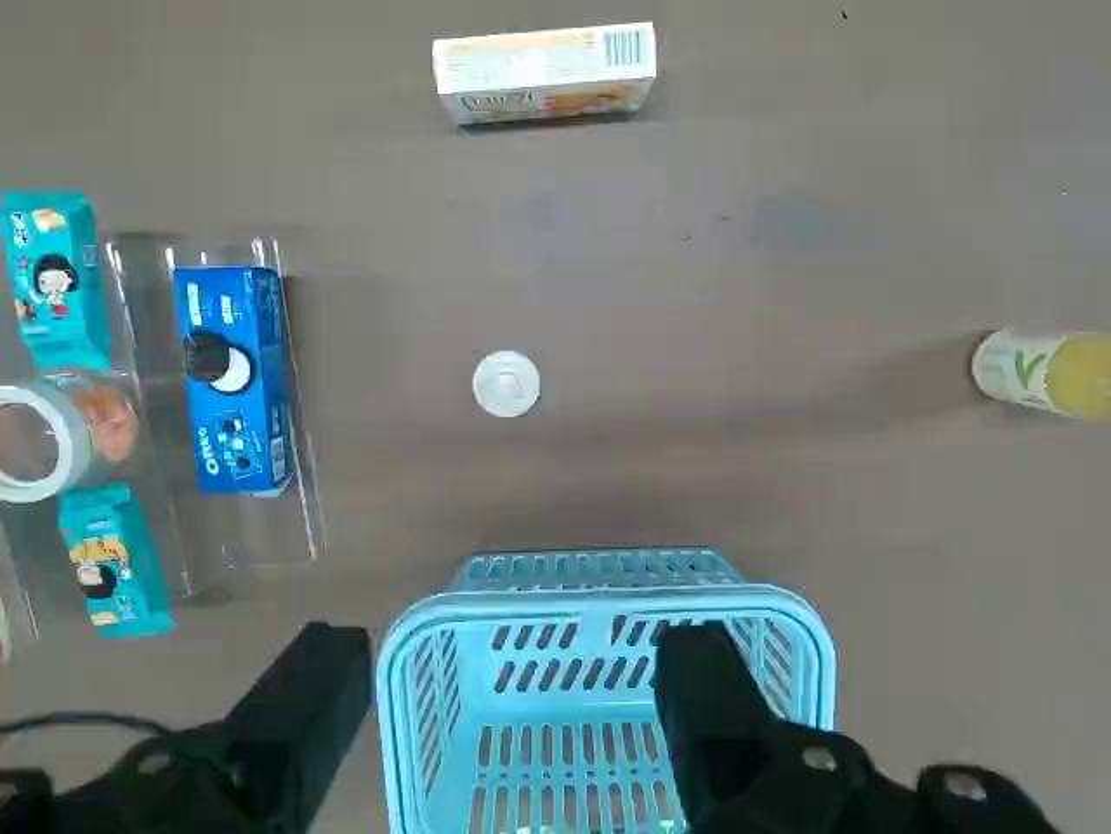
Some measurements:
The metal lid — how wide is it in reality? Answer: Edge to edge, the metal lid spans 6.1 cm.
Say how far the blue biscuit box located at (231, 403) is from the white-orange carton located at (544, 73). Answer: The real-world distance between the blue biscuit box and the white-orange carton is approximately 33.9 cm.
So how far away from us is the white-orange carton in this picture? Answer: The scene depth at the white-orange carton is 46.8 cm.
